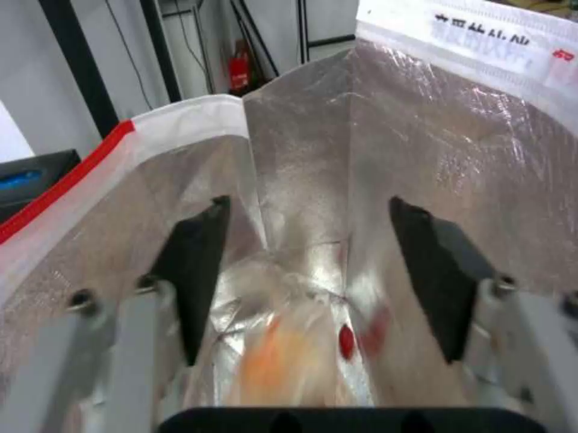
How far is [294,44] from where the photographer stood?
2683mm

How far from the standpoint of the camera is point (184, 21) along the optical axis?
5.165 feet

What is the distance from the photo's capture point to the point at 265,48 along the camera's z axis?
2696 millimetres

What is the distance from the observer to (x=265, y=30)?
2626mm

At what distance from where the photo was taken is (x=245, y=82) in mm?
2555

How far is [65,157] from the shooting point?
642 mm

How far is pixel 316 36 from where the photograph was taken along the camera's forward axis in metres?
2.73

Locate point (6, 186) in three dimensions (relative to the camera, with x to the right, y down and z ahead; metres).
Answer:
(-0.576, -0.046, 0.588)

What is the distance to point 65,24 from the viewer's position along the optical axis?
0.63 metres

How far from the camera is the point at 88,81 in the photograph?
0.69 metres

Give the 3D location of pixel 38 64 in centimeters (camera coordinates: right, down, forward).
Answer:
(-57.5, -26.1, 66.0)

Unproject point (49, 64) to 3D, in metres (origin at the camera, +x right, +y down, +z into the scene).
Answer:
(-0.573, -0.272, 0.687)
